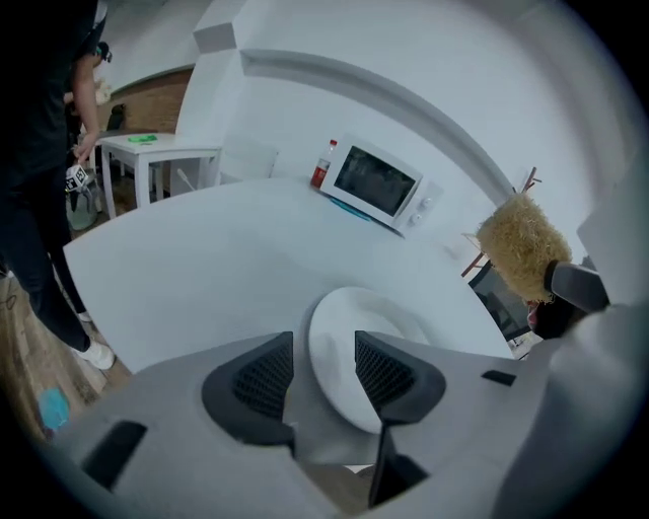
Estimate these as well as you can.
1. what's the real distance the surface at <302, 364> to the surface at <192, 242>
Straight line: 17.5 cm.
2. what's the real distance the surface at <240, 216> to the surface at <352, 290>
Straight line: 21.0 cm.
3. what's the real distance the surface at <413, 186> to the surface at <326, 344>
Straight line: 60.1 cm.
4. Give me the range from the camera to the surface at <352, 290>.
Around 18.1 cm.
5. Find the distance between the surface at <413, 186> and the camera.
I'd estimate 49.2 cm.
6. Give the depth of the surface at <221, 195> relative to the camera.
Estimated at 25.9 cm.
